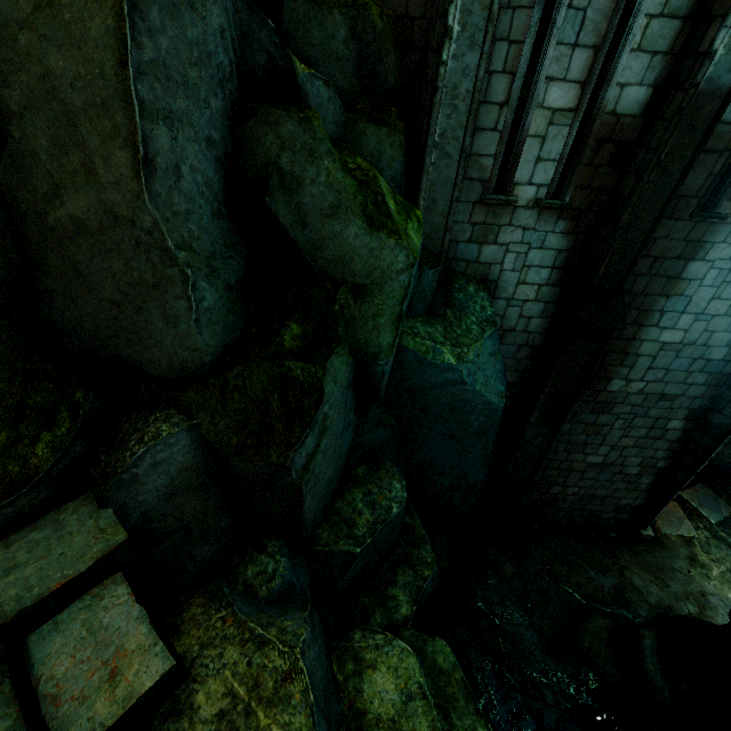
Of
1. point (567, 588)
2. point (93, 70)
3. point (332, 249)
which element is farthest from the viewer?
point (567, 588)

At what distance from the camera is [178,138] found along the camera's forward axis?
263cm

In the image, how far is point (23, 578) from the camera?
2467 millimetres

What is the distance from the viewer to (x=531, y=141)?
17.7 feet

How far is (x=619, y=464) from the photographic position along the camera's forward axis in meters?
9.49

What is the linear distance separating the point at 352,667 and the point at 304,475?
1818 mm

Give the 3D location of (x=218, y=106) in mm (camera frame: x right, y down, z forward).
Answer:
(-1194, -2104, 2973)

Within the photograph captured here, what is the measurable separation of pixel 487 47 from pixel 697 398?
847 centimetres

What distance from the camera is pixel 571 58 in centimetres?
478

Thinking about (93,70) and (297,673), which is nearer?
(93,70)

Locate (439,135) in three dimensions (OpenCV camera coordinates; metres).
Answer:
(0.99, -3.09, 4.91)

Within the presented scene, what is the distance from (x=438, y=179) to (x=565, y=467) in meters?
8.10

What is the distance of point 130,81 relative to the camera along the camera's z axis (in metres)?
2.27

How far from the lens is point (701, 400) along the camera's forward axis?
8.23 metres

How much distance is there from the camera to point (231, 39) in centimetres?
296

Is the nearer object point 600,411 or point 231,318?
point 231,318

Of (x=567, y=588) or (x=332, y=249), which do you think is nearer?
(x=332, y=249)

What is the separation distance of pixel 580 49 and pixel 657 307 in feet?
15.4

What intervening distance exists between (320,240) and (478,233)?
368 centimetres

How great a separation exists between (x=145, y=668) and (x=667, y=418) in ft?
34.7

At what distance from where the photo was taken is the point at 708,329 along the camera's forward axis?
7242 millimetres

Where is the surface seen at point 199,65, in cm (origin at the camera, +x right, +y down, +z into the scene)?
(-123, -222, 270)

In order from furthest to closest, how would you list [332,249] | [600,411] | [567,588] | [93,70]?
[567,588] > [600,411] > [332,249] > [93,70]
